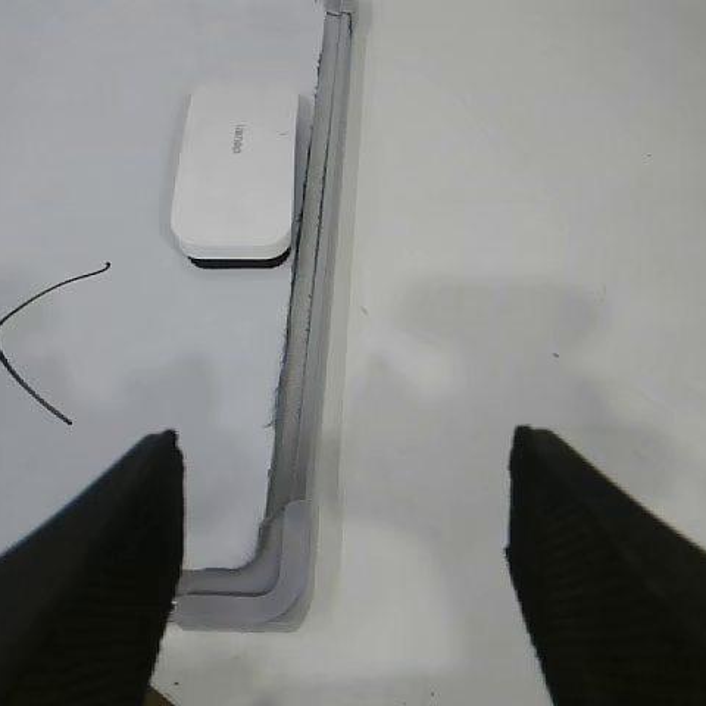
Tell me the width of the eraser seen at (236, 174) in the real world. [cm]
6.0 centimeters
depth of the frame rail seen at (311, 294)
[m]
0.363 meters
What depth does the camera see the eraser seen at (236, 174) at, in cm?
37.0 centimeters
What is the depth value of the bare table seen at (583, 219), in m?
0.409 meters
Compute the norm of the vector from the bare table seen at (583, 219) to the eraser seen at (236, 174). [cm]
19.5 centimeters
